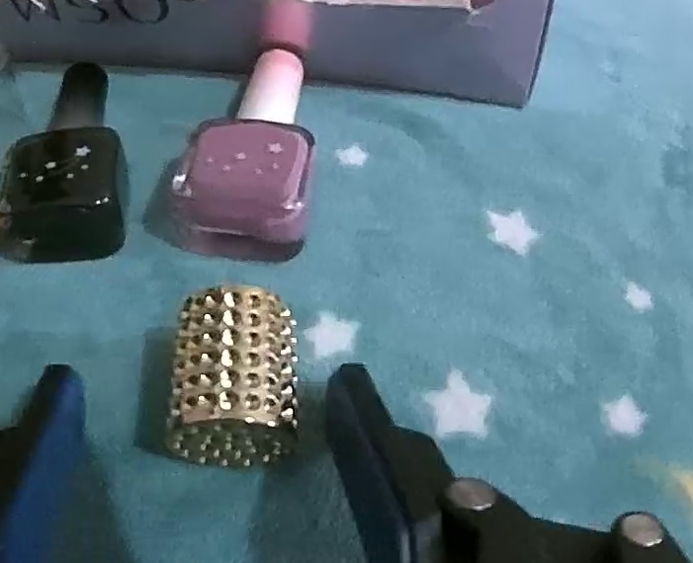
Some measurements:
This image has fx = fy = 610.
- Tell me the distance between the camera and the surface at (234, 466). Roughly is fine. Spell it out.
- one hundred twenty-one millimetres
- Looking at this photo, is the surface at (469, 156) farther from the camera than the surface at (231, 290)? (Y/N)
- Y
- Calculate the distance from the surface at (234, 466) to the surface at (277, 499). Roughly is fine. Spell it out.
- eleven millimetres
